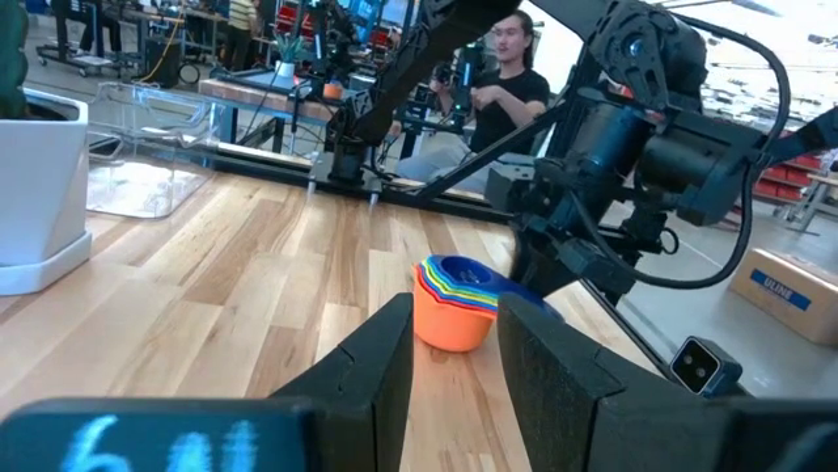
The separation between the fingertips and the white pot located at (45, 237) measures 38.1 cm.
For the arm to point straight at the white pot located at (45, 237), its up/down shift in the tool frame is 5.7 cm down.
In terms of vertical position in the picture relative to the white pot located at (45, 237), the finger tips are further down.
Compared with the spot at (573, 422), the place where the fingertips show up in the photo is higher.
